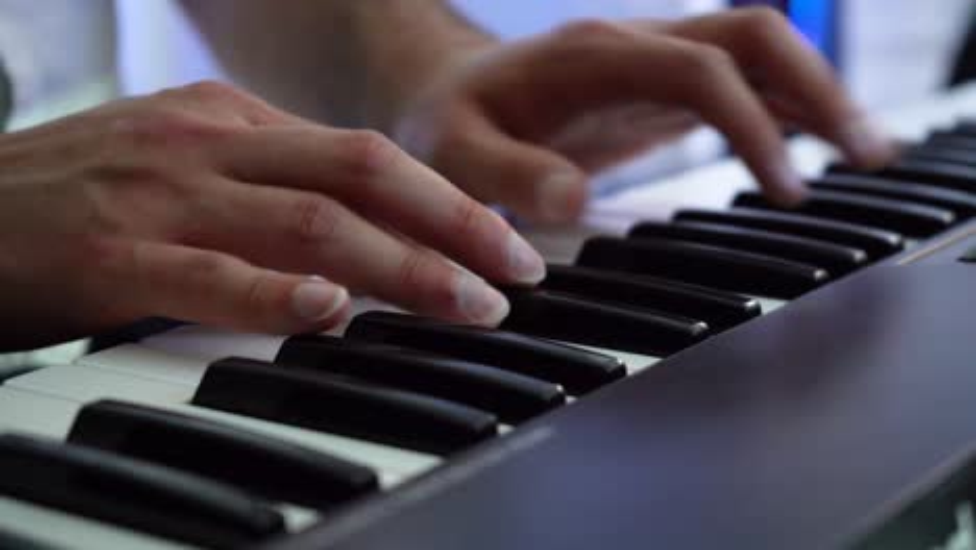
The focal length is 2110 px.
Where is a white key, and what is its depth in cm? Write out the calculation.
Location: (182, 396)
Edges: (7, 384), (432, 467)
Size in the image = sqrt((432 - 7)^2 + (467 - 384)^2) = 433 px
Real size: about 12.4 cm
Distance from the camera = focal length * real size / size in the image = 2110 * 12.4 / 433 = 60.4 cm
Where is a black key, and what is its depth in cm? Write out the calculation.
Location: (222, 455)
Edges: (76, 419), (374, 490)
Size in the image = sqrt((374 - 76)^2 + (490 - 419)^2) = 306 px
Real size: about 7.8 cm
Distance from the camera = focal length * real size / size in the image = 2110 * 7.8 / 306 = 53.8 cm
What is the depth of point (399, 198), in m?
0.67
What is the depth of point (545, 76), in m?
0.88
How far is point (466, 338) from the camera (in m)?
0.62
